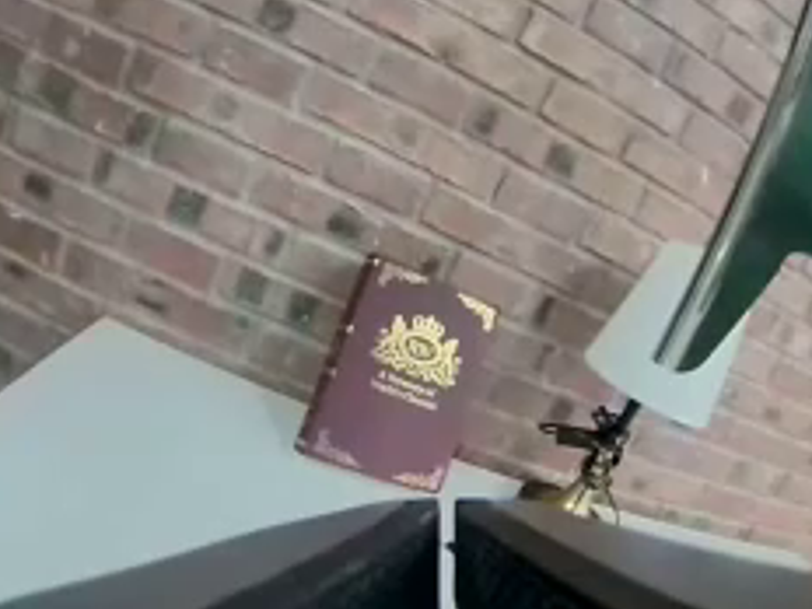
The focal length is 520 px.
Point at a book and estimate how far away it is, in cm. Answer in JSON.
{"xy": [404, 372], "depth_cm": 54.7}
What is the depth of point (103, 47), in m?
0.516
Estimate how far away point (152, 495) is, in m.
0.373
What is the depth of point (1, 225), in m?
0.534
